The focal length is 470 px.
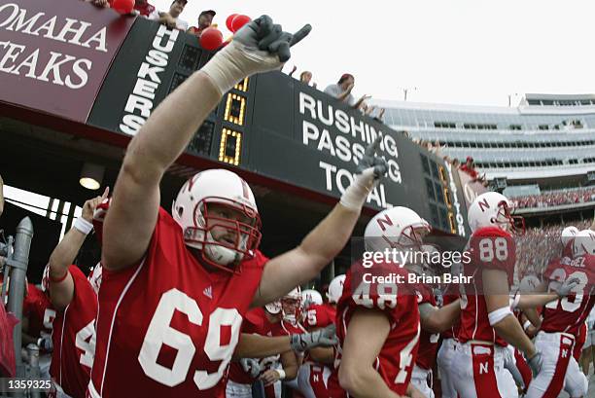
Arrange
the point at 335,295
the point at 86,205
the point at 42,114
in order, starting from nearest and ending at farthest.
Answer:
the point at 86,205
the point at 335,295
the point at 42,114

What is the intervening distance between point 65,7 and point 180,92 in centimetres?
700

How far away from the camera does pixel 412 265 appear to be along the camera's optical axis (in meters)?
2.72

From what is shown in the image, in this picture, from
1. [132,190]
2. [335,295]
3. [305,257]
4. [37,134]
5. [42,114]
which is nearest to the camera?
[132,190]

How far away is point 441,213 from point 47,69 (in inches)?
314

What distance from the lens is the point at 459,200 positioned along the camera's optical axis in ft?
37.1

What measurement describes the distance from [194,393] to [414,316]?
1.14 meters

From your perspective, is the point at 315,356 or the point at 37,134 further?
the point at 37,134

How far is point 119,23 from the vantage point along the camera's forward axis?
7.20 m

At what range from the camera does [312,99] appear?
865 cm

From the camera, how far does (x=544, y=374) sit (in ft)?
13.0

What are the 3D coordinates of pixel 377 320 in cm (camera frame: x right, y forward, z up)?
(37, 214, -56)

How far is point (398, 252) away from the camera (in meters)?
2.71

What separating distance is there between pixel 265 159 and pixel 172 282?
18.8ft

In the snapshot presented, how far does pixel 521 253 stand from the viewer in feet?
16.5

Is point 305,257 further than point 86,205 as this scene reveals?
No

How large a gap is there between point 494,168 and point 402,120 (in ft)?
42.2

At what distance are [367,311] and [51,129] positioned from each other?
250 inches

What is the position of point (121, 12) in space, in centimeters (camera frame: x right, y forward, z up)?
(-274, 727, 290)

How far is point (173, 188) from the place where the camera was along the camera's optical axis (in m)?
8.80

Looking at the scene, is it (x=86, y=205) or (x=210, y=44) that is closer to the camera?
(x=86, y=205)

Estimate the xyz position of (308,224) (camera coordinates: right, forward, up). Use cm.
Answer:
(25, 1055, -57)

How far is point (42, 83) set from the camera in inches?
248
